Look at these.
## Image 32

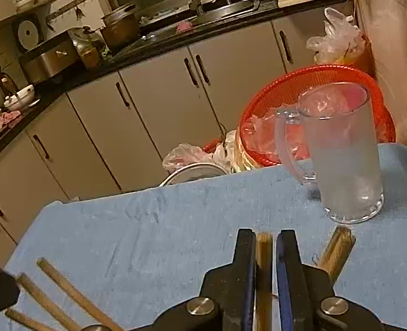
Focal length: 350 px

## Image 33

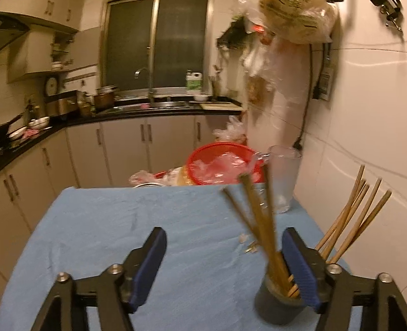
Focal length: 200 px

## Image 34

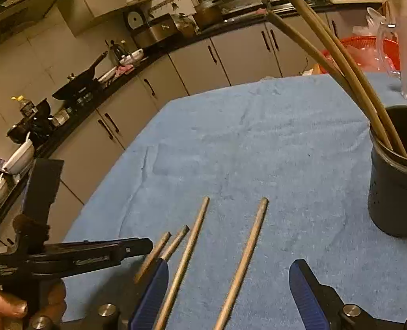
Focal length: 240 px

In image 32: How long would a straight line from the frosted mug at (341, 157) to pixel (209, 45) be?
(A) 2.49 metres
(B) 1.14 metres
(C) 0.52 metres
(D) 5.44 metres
(B)

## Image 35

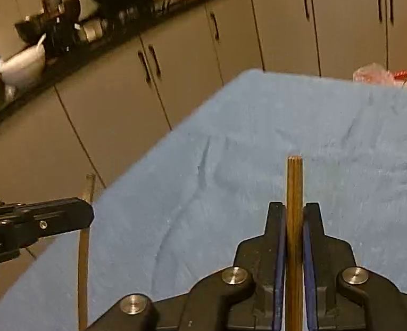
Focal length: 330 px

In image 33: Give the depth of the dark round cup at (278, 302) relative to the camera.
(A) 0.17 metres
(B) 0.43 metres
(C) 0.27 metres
(A)

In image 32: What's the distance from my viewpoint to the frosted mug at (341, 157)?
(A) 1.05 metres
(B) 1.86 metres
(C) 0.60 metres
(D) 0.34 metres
(D)

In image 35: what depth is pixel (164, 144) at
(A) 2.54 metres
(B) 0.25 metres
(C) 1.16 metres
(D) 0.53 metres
(D)

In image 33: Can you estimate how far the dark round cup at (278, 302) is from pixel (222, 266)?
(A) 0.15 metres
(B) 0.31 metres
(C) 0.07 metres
(A)

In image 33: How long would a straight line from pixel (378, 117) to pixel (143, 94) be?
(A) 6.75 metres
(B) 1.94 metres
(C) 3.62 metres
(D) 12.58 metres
(B)

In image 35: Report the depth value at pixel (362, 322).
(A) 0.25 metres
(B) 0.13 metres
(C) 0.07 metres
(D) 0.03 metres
(C)

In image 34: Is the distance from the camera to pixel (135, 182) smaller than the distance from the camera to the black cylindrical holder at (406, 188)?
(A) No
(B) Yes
(A)

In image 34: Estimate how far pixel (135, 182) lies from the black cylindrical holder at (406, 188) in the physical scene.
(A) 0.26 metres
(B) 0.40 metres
(B)

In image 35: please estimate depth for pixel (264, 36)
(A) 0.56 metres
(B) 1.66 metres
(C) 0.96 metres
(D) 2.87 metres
(B)

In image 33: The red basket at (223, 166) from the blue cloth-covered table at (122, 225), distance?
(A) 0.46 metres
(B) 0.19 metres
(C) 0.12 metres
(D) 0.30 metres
(A)

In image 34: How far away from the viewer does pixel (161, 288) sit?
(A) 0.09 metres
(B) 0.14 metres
(A)

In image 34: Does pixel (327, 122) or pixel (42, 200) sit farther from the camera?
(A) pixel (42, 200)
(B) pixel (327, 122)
(B)

